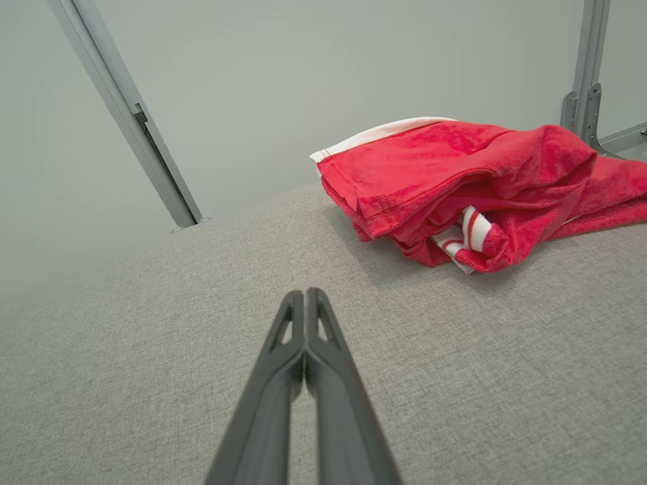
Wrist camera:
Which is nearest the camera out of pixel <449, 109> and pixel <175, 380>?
Pixel <175, 380>.
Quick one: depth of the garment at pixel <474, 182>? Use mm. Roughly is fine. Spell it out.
Two hundred twenty-five millimetres.
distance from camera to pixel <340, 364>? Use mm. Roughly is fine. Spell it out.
Seventy-four millimetres.
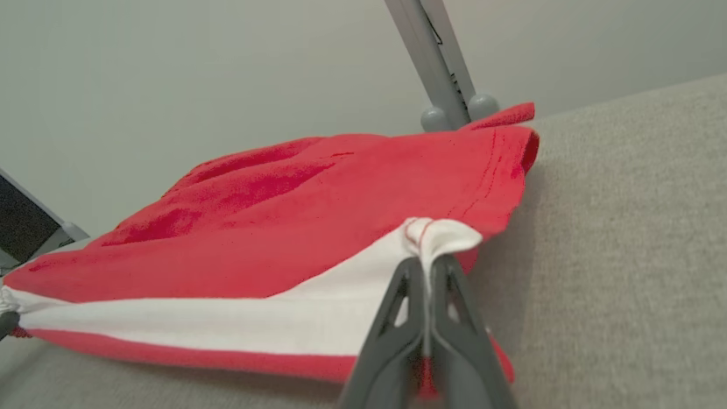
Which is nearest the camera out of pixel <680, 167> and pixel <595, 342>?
Pixel <595, 342>.
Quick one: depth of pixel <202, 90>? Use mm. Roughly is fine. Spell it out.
Seven hundred fifty-nine millimetres.
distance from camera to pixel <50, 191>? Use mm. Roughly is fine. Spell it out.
One thousand ninety-four millimetres.
